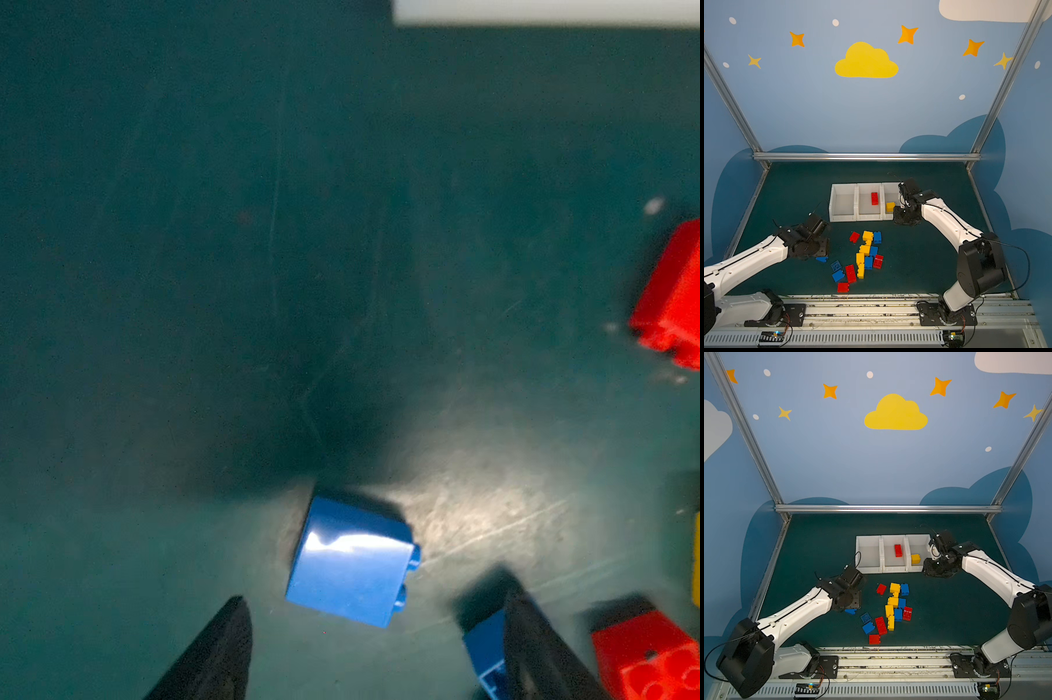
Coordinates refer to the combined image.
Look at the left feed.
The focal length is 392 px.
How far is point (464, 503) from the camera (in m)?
0.154
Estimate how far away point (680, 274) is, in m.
0.135
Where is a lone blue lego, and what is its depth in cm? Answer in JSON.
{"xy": [352, 560], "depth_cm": 13.7}
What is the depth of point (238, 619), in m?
0.085
